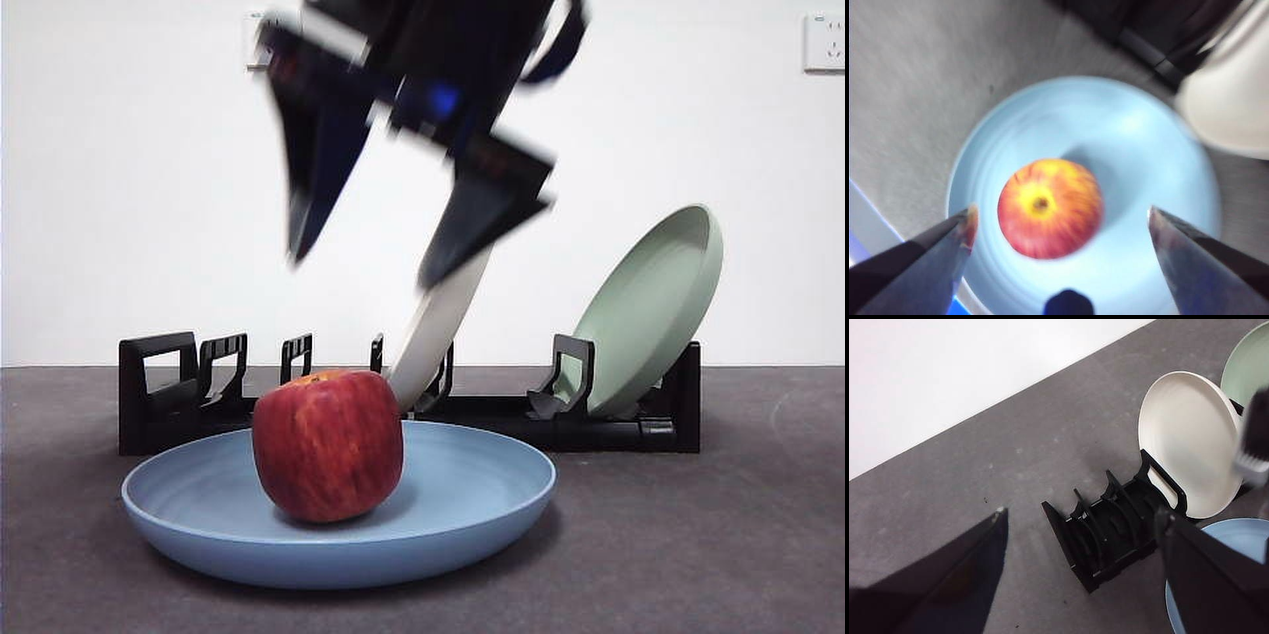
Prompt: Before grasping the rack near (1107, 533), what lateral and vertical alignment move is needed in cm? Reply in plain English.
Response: To point right at the rack near (1107, 533), I need to shift 3.9 cm to the right and 23.4 cm down.

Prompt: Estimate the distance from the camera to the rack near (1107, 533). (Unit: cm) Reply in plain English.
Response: The distance from the camera to the rack near (1107, 533) is 53.0 cm.

